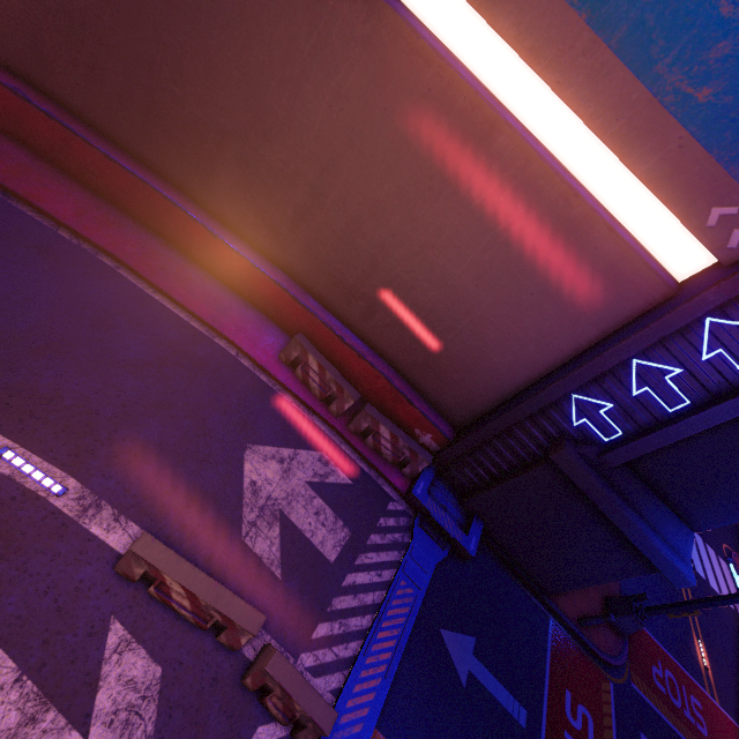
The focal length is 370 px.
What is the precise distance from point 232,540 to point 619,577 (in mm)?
9972

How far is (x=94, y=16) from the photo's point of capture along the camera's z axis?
815cm

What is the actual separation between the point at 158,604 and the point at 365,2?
11.4 metres

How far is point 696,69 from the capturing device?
5461 millimetres

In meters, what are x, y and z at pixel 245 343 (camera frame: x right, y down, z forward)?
(-3.43, -0.72, 10.22)

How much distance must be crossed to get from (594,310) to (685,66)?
426 cm

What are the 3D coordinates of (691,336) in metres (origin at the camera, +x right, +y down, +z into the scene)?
(6.34, -0.65, 7.29)

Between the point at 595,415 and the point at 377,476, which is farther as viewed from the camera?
the point at 377,476

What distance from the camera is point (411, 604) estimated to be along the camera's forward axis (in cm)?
872

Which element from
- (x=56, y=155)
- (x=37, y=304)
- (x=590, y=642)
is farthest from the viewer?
(x=590, y=642)

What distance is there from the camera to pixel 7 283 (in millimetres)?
7672

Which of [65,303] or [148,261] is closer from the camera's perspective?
[65,303]

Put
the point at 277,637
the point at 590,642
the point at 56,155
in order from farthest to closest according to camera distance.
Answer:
the point at 590,642 > the point at 56,155 > the point at 277,637

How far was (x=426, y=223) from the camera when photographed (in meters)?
8.83

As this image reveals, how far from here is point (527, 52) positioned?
6.43m

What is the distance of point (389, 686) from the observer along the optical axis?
7.43 m

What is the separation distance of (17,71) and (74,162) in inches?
85.6

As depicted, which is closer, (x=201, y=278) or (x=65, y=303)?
(x=65, y=303)

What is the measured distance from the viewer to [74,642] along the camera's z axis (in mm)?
5398

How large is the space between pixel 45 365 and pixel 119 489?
2.90 metres

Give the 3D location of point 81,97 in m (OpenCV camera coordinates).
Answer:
(-7.22, -6.81, 9.26)

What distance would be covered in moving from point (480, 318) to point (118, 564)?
8942mm

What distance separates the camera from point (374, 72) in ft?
24.9
